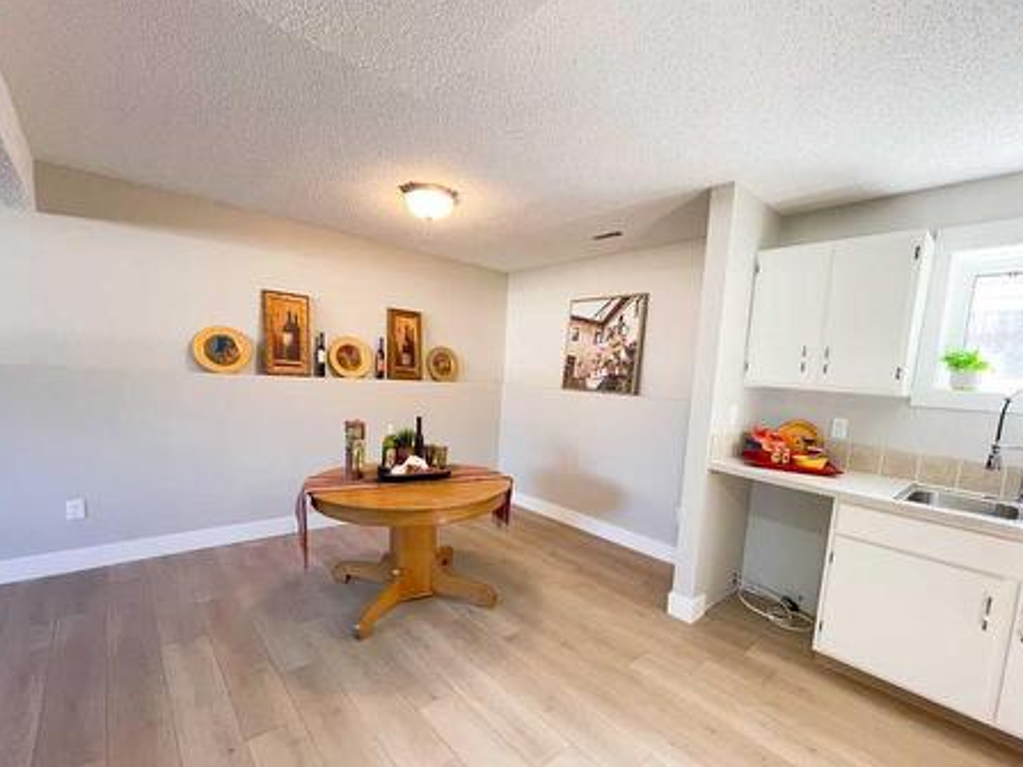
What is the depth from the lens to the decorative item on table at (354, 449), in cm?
246.9
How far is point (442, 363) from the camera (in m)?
4.180
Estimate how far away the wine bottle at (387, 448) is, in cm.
250.8
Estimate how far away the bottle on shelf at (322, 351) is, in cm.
342.4
